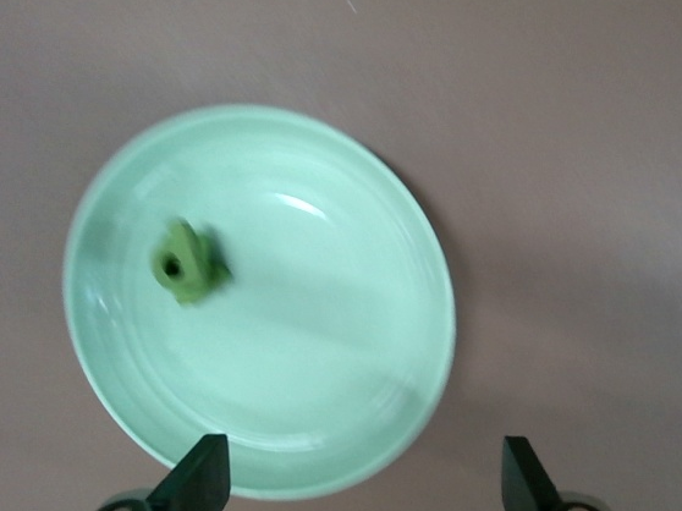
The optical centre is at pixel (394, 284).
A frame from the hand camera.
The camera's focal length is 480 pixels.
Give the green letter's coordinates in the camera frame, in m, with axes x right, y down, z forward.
(-0.102, -0.010, 0.228)
